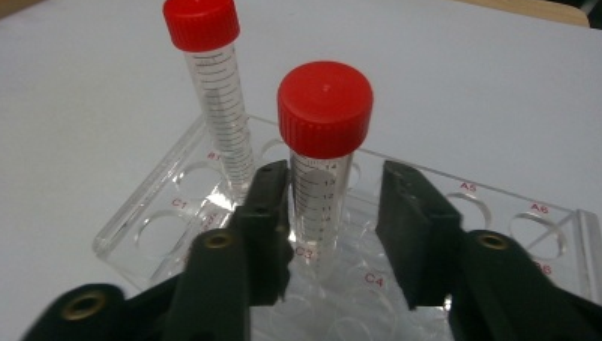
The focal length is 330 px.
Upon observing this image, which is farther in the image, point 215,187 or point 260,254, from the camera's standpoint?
point 215,187

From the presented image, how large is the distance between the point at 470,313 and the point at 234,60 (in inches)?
3.82

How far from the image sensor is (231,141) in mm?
128

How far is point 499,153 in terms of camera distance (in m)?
0.23

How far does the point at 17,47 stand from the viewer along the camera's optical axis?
0.30m

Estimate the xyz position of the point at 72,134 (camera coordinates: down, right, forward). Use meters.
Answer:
(-0.026, -0.165, 0.235)

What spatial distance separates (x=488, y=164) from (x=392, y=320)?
0.428ft

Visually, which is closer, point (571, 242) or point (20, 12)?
point (571, 242)

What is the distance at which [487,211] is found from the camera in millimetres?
199

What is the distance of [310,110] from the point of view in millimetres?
66

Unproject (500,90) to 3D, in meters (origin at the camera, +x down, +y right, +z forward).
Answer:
(-0.066, 0.164, 0.266)

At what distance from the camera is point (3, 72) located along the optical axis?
277 millimetres

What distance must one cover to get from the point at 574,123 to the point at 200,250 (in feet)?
0.96

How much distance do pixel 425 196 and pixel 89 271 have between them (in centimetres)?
17.9

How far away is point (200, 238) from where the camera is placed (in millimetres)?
71

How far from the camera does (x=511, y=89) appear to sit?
0.876 feet

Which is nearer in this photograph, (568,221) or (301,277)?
(301,277)

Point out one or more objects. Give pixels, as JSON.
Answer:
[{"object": "clear rack", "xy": [171, 217]}]
